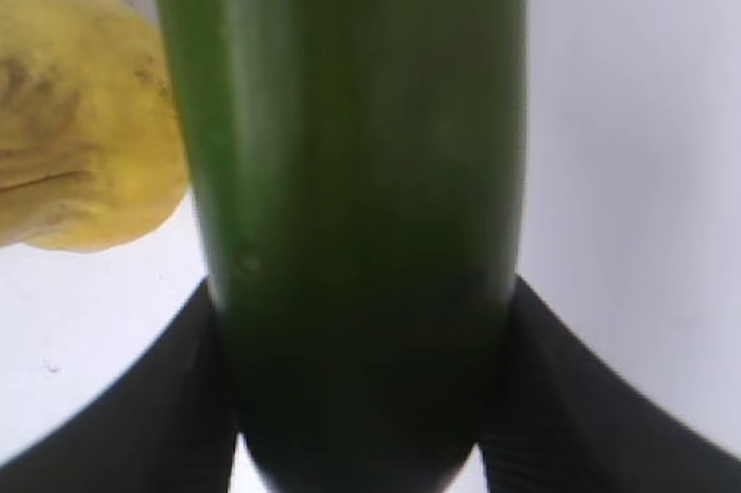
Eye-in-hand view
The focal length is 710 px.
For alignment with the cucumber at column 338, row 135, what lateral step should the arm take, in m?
left: 0.003
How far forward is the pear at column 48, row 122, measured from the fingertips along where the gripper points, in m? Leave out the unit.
0.046
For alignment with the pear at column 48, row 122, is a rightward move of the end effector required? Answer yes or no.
no
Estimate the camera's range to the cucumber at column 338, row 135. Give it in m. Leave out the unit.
0.078
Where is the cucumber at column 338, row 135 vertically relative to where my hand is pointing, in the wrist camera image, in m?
up: 0.044
